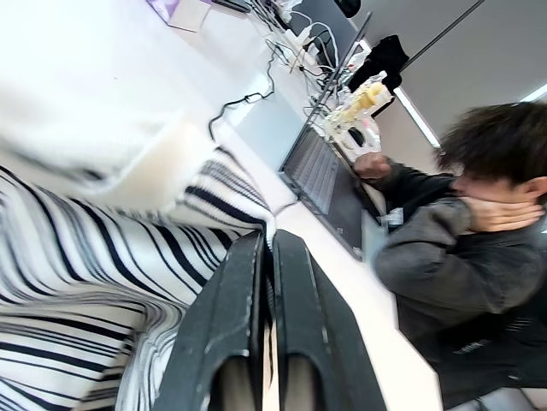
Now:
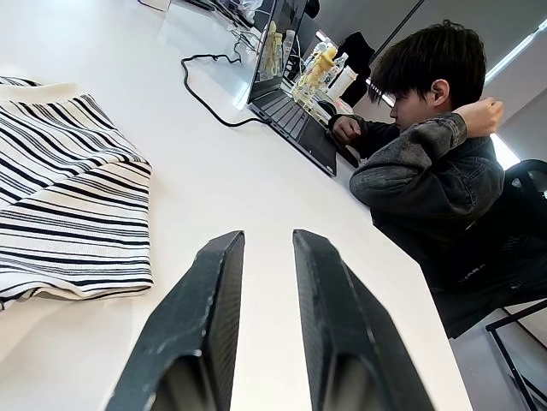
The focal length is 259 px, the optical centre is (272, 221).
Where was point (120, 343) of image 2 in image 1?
out of view
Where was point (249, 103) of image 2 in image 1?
[282, 171]
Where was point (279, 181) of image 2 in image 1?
hidden
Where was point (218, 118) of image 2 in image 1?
hidden
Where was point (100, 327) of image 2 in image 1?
out of view
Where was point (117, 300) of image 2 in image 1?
out of view
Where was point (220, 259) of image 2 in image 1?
on the gripper
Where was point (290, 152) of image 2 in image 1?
[318, 240]
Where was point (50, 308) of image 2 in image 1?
out of view
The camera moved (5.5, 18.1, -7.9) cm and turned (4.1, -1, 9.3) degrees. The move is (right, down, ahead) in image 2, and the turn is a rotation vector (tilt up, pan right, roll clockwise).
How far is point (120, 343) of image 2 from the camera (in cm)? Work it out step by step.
In image 1: out of view, so can't triangulate
Estimated depth ≈ 14.5 cm
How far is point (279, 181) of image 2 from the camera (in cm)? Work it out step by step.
In image 1: hidden, so can't triangulate
Estimated depth ≈ 39.4 cm
